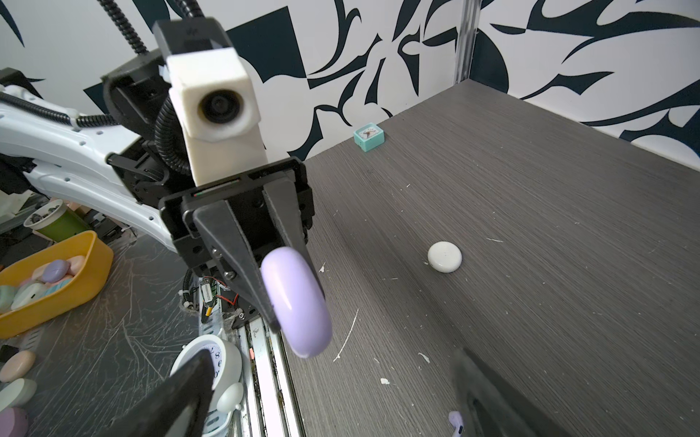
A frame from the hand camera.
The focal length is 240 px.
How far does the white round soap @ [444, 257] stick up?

approximately 0.8 inches

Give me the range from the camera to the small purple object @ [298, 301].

approximately 4.1 inches

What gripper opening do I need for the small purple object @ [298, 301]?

approximately 0.9 inches

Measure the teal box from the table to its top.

approximately 1.1 inches

